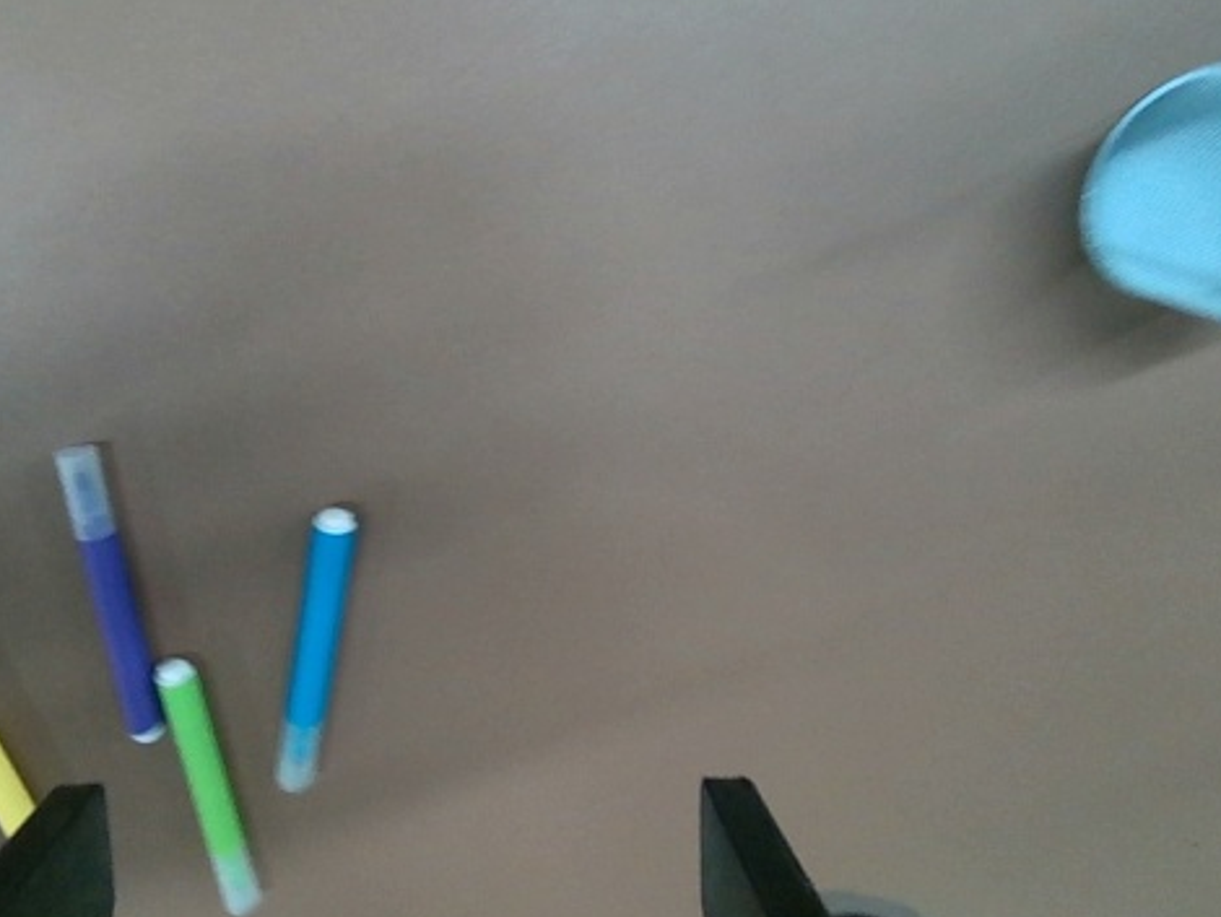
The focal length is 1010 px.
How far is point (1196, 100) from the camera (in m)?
0.342
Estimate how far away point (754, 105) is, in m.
0.350
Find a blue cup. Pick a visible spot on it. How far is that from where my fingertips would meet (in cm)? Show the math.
Where the fingertips would meet: at (407, 801), depth ≈ 16.4 cm
Blue cup: at (1211, 196), depth ≈ 35.6 cm
Ahead = object depth - fingertip depth = 35.6 - 16.4 = 19.2 cm
Right of the fingertips ≈ 27.5 cm
Down from the fingertips ≈ -14.5 cm
Total distance = √(ahead² + right² + down²) = √(19.2² + 27.5² + (-14.5)²) = 36.5 cm
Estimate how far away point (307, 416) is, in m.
0.388
